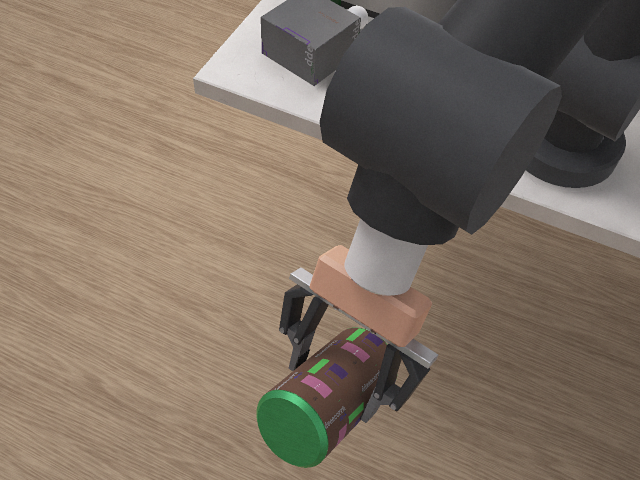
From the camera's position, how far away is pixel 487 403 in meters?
1.417

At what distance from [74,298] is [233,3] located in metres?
1.122

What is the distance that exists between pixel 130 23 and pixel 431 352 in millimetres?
1868

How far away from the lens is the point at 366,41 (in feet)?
1.331

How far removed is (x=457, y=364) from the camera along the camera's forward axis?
1466 mm

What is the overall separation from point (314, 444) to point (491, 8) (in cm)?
32.3

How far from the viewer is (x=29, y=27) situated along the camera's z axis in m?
2.053

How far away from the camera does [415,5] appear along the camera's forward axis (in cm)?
99.8

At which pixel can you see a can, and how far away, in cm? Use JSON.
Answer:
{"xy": [321, 398], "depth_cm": 51.0}

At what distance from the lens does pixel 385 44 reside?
1.320 feet

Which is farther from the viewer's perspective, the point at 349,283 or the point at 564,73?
the point at 564,73

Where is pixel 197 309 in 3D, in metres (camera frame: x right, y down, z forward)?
(-0.272, 0.154, 1.517)

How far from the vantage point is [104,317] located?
1.496 meters

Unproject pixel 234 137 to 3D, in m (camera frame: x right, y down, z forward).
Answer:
(-0.228, -0.274, 1.826)

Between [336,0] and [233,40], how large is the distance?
6.51 inches

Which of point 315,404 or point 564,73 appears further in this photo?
point 564,73

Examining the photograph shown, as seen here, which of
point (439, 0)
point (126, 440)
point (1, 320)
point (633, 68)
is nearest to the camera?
point (633, 68)

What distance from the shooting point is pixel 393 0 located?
3.290 ft
